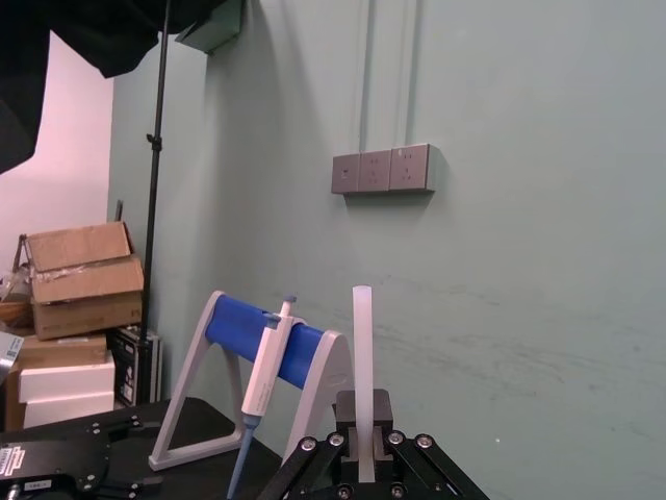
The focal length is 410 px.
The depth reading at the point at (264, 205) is 121cm.
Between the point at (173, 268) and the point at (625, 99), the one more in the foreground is the point at (625, 99).
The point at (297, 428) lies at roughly 44cm from the camera.
